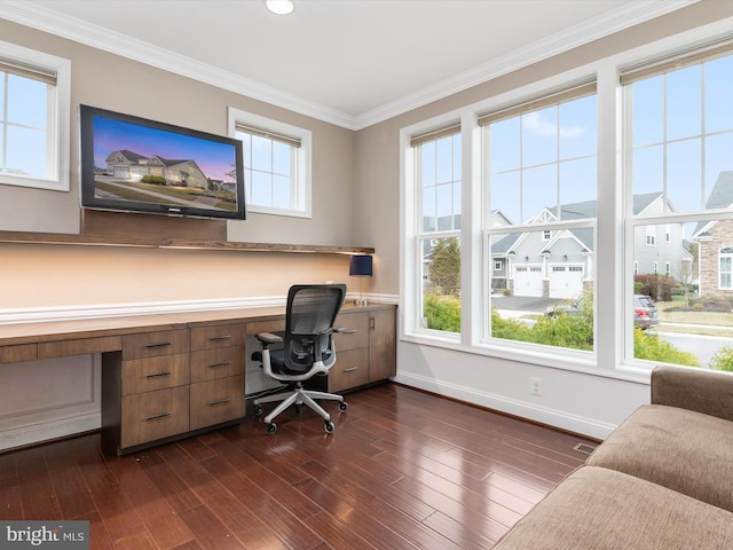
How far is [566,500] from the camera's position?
1.11m

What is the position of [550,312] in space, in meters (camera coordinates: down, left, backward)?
(0.29, -1.43, -3.14)

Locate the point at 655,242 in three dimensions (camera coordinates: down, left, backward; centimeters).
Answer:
(-21, -187, -261)

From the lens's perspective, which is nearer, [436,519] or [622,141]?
[436,519]

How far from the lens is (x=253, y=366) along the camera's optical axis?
3619 mm

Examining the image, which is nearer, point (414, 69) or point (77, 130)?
point (77, 130)

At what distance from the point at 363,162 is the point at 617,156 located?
8.12 feet

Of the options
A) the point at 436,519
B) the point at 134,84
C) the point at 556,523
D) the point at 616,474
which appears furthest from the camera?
the point at 134,84

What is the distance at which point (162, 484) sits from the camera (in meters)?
2.13

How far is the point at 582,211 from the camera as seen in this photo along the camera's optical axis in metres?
2.92

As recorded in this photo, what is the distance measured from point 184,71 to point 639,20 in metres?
3.26

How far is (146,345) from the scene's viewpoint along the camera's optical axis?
8.11ft

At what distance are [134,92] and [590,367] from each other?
3.83 m

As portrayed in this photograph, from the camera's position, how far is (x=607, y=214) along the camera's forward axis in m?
2.71

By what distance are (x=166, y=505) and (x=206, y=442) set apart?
721mm

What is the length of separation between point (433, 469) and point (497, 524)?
1.73 feet

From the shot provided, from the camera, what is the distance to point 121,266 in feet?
9.67

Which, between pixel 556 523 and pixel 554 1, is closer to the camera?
pixel 556 523

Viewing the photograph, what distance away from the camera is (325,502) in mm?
1956

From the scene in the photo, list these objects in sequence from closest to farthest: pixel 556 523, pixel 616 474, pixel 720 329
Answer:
pixel 556 523 → pixel 616 474 → pixel 720 329

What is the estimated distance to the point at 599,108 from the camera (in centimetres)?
275

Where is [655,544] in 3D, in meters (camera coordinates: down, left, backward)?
(0.61, -0.66, -0.91)

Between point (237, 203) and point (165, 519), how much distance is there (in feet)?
7.51
